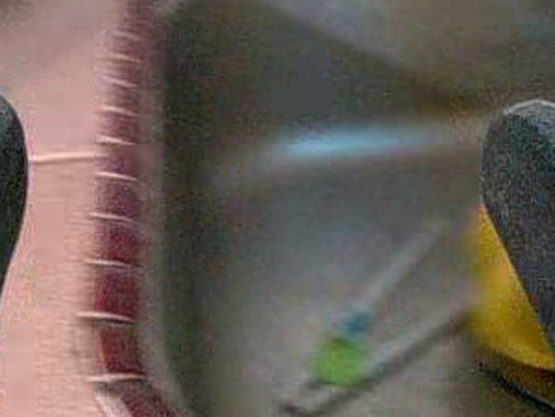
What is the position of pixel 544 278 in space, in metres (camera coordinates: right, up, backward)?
(0.032, -0.008, -0.095)

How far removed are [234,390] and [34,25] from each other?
192mm

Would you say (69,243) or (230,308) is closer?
(69,243)

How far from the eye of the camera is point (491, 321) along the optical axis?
1.143 ft

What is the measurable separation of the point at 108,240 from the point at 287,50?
24.4 cm

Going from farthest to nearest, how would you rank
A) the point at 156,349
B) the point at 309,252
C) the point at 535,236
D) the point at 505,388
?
the point at 309,252, the point at 505,388, the point at 156,349, the point at 535,236

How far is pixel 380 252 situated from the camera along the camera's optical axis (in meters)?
0.438

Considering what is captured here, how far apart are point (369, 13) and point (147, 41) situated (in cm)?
15.8

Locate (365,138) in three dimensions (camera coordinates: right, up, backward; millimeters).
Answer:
(56, 45, -485)

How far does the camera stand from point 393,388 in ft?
1.246

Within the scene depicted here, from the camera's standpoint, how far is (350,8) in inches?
17.10

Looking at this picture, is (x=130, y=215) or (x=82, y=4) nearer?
(x=130, y=215)

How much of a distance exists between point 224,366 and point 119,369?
17.0 centimetres

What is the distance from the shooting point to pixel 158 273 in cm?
24.4

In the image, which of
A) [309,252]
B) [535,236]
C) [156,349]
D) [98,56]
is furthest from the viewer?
[309,252]

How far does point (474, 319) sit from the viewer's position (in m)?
0.401

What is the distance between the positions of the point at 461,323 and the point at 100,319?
238 millimetres

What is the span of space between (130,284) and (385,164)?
286 mm

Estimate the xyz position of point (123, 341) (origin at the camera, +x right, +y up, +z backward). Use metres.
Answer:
(-0.042, -0.036, -0.208)

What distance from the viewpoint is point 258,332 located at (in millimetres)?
396

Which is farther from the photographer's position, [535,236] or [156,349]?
[156,349]

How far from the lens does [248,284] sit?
41.6cm

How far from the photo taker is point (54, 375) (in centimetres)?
19.6
